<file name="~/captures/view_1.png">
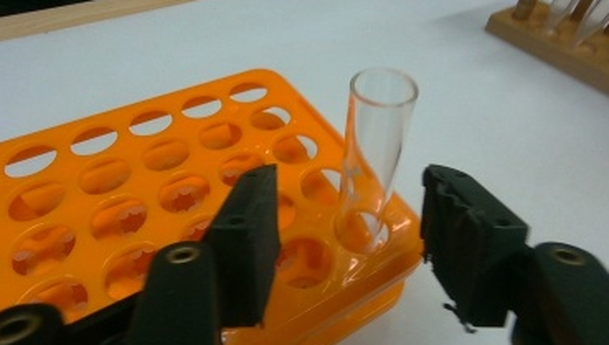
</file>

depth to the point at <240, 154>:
14.7 centimetres
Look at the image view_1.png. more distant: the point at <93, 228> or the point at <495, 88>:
the point at <495, 88>
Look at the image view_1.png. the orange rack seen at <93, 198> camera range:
13.3 centimetres
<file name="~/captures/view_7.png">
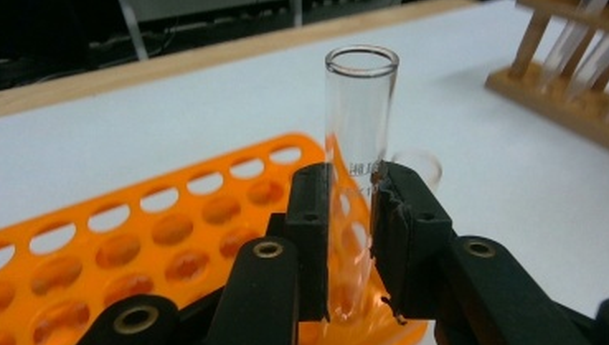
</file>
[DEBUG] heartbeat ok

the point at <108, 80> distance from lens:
39.6 centimetres
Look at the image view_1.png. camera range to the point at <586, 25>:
26.0 centimetres
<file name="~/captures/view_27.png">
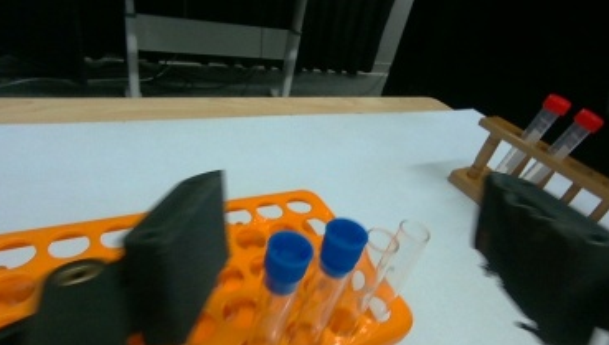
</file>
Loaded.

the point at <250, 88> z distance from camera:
208.0 centimetres
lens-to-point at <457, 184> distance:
41.7 centimetres
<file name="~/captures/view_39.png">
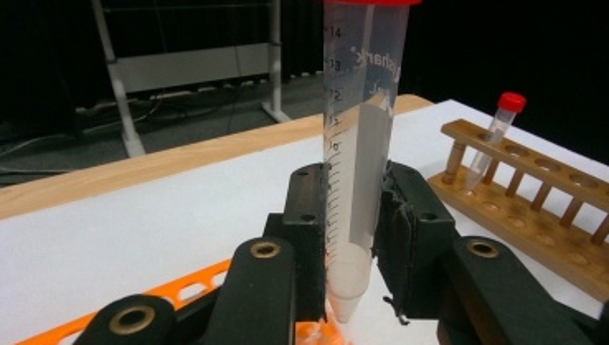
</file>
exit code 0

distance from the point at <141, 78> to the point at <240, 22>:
68.0 centimetres
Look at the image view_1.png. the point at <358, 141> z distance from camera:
8.9 centimetres
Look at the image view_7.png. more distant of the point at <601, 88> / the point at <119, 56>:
the point at <119, 56>
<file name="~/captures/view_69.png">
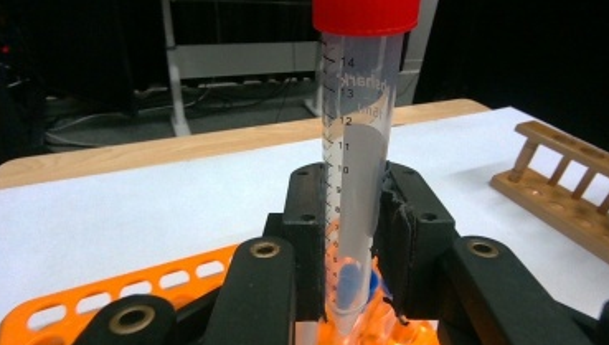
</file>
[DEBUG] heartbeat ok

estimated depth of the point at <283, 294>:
5.7 centimetres
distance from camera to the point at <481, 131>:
57.3 centimetres
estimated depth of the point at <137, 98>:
204.5 centimetres
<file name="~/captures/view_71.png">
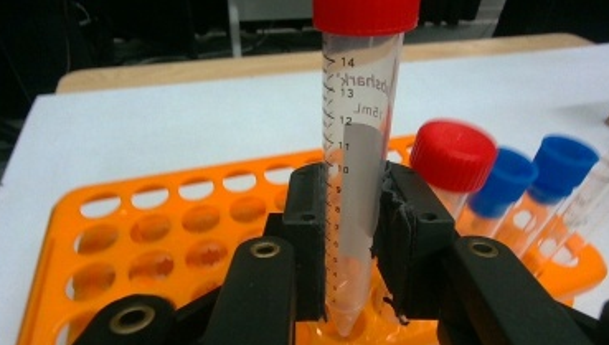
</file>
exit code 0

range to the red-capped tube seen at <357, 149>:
7.6 centimetres
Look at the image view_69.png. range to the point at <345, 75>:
6.8 centimetres
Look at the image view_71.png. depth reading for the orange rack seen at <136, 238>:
16.9 centimetres
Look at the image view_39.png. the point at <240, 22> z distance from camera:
202.4 centimetres
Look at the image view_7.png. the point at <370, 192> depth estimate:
8.3 centimetres
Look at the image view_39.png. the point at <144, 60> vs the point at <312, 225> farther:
the point at <144, 60>
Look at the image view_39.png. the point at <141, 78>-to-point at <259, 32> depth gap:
49.8 centimetres
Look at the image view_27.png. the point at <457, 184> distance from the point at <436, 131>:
15.5 centimetres
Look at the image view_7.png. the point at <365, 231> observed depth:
8.8 centimetres
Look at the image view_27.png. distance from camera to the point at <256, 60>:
231.2 centimetres
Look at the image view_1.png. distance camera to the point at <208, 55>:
28.2 centimetres
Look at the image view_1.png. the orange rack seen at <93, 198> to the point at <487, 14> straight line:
36.3 centimetres
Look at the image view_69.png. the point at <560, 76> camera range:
108.6 centimetres
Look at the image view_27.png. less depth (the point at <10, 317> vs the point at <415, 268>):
the point at <10, 317>
